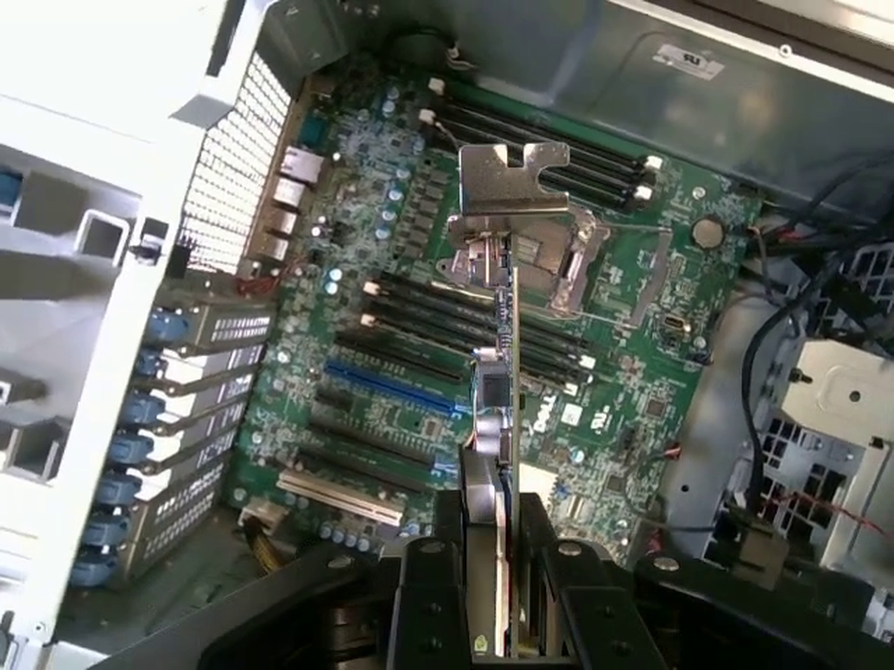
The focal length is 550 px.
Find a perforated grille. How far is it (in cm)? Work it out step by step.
Location: (238, 168)
Edges: (201, 268), (265, 65)
Size in pixels = sqrt((265 - 201)^2 + (268 - 65)^2) = 213 px
Actual size ≈ 10.8 cm
Depth = focal length * actual size / size in pixels = 550 * 10.8 / 213 = 27.9 cm
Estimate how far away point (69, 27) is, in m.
0.380
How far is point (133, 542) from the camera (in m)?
0.267
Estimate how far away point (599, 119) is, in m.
0.350
